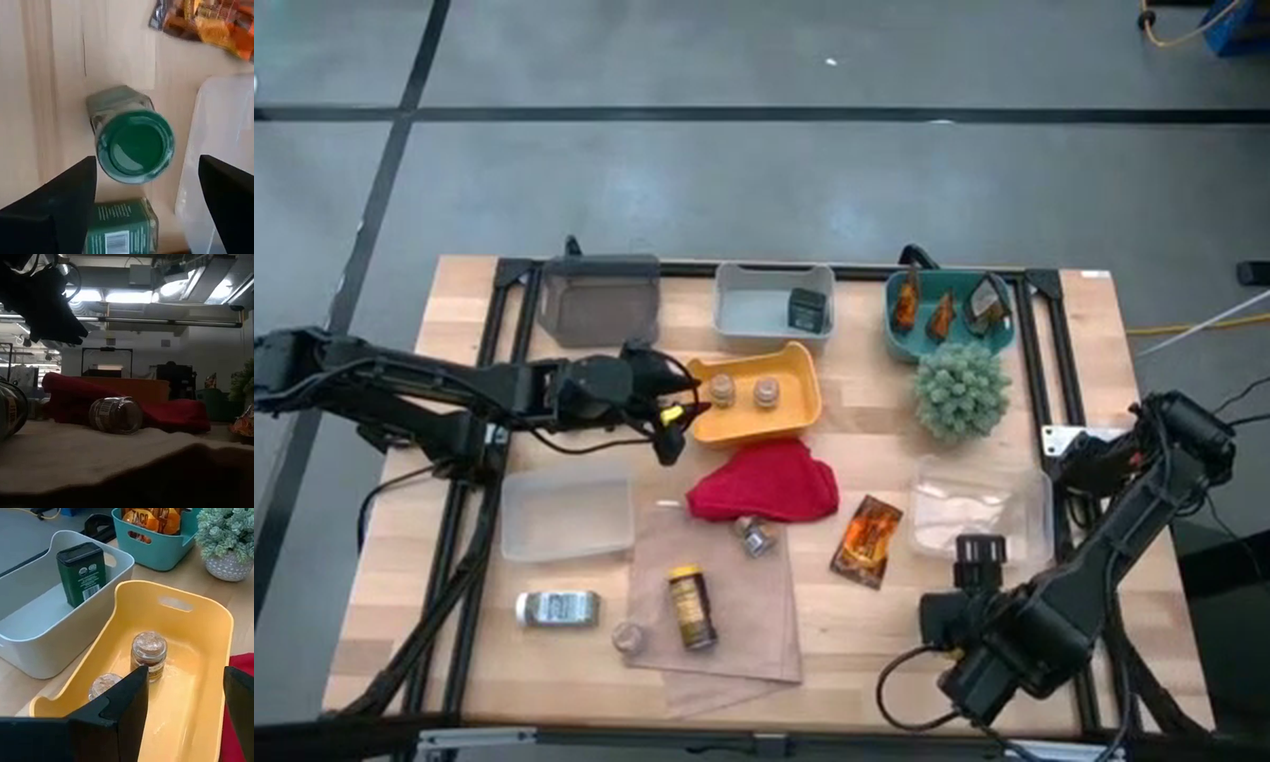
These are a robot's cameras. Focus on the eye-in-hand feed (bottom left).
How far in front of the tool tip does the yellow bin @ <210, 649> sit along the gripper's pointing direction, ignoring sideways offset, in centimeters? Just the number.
17.5
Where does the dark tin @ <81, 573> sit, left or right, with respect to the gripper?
left
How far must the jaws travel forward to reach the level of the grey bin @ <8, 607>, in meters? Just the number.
0.215
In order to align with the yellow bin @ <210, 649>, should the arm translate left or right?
right
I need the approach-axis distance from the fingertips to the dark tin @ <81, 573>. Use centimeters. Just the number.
22.3
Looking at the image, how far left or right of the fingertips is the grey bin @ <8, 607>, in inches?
left by 8.7
